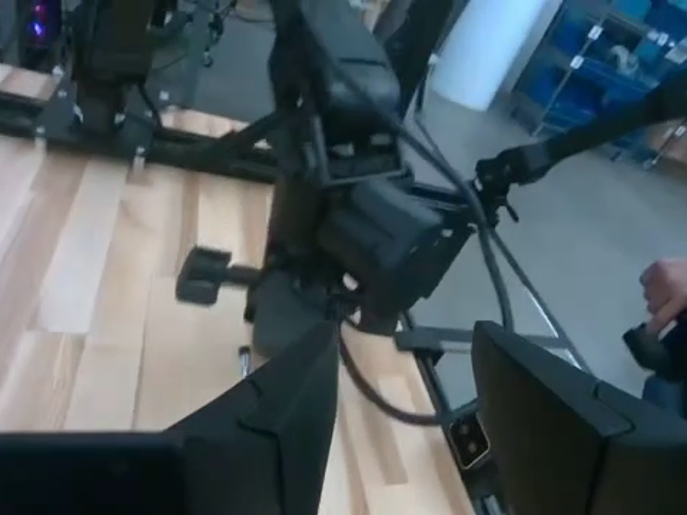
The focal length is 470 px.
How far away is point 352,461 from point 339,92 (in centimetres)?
29.5

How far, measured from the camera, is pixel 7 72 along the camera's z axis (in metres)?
0.664

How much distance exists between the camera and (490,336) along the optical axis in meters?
0.095

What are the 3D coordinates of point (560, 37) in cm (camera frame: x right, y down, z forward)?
(200.7, -203.2, 415.8)

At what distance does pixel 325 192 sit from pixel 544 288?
215.6cm

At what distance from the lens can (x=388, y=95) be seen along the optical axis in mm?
287

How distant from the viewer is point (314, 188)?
27.4 cm

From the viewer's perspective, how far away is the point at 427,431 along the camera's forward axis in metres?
0.440

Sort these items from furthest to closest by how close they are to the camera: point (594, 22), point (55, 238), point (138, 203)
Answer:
point (594, 22)
point (138, 203)
point (55, 238)

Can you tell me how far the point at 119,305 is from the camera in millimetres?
437

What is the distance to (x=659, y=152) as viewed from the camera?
4.558m

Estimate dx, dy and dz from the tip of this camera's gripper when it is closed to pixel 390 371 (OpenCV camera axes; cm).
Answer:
(3.2, 9.9, 37.5)

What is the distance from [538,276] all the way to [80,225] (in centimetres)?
216.2

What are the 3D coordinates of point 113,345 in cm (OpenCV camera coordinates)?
(-19.4, 7.5, 40.3)

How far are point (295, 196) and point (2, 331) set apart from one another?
27.7cm

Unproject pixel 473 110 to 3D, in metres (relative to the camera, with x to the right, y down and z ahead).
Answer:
(1.253, -1.414, 4.406)

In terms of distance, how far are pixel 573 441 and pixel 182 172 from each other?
63.9 cm

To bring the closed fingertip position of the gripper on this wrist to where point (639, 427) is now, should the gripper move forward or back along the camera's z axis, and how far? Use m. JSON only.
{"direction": "back", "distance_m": 0.051}

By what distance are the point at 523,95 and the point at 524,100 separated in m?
0.057

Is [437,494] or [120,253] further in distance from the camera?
[120,253]

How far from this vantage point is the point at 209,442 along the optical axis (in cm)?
3.6

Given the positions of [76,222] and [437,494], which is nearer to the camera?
[437,494]

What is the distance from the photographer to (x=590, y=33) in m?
4.050

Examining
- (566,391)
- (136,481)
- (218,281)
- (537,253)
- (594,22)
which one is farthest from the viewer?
(594,22)

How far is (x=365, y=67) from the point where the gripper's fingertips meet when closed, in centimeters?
22.5

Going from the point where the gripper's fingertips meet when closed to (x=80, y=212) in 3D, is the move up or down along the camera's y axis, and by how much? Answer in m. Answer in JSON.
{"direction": "up", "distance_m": 0.068}

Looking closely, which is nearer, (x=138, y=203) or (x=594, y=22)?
(x=138, y=203)
